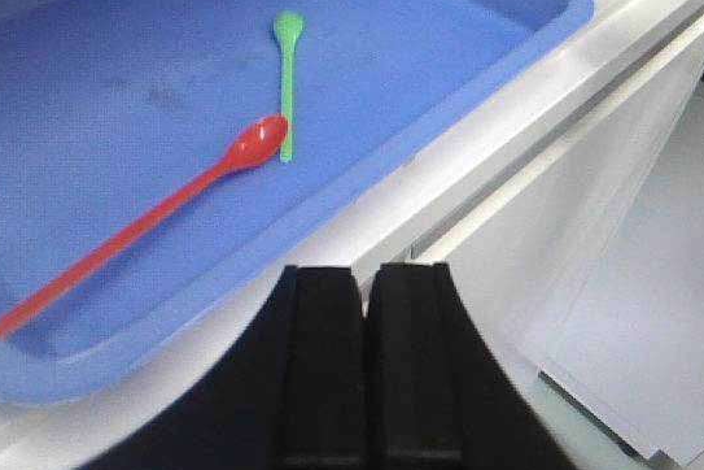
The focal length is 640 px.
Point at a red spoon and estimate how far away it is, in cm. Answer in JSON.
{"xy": [257, 143], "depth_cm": 28.4}
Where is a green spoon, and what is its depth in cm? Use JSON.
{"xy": [289, 25], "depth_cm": 35.5}
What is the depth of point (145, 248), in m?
0.256
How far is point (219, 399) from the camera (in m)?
0.078
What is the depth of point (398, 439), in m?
0.074
